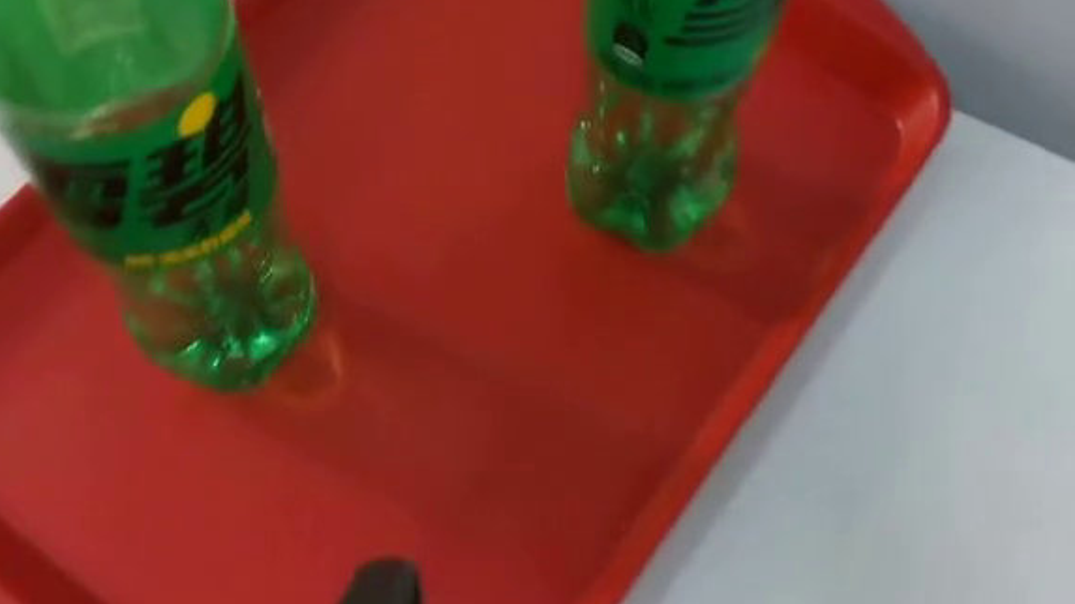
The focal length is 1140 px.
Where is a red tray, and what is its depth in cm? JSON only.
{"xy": [518, 389], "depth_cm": 38.8}
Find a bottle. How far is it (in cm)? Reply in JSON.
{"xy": [96, 42], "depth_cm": 23.5}
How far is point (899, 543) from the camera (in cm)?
36.7
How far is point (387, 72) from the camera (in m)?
0.448
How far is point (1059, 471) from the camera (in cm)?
37.6
